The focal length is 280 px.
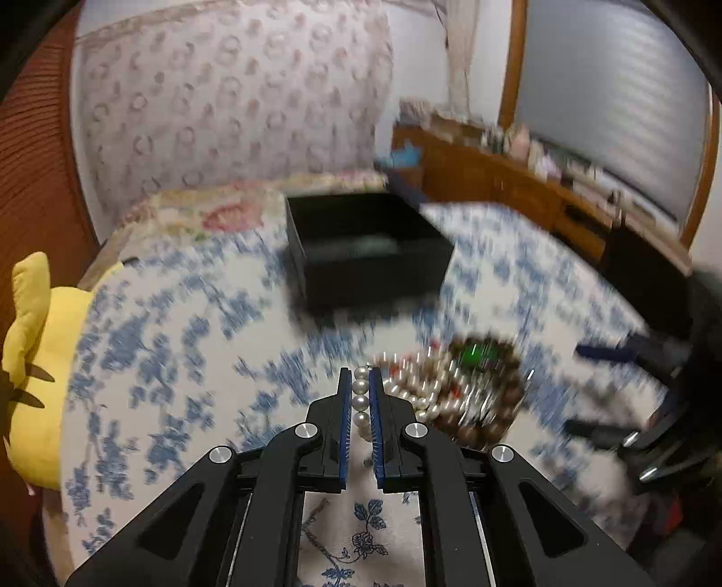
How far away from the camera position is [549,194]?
1.048m

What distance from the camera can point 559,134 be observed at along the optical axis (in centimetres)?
117.4

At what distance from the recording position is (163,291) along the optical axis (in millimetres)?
231

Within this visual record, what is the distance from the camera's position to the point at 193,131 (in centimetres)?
133.1

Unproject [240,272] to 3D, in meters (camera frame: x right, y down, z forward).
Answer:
(-0.120, -0.035, 0.260)

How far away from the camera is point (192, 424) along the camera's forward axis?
5.68 inches

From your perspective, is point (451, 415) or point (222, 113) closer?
point (451, 415)

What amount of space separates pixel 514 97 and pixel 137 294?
7.446ft

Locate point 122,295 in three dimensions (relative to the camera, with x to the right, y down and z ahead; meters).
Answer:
(-0.261, -0.014, 0.220)

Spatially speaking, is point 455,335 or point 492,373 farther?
point 455,335

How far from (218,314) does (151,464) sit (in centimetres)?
13.7

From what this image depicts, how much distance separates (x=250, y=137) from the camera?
1.564 m

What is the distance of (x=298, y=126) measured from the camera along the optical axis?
1.657 metres

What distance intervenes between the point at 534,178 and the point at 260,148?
5.747ft

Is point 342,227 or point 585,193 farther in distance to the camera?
point 585,193

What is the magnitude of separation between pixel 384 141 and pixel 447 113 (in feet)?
2.313

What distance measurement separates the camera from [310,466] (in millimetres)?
69
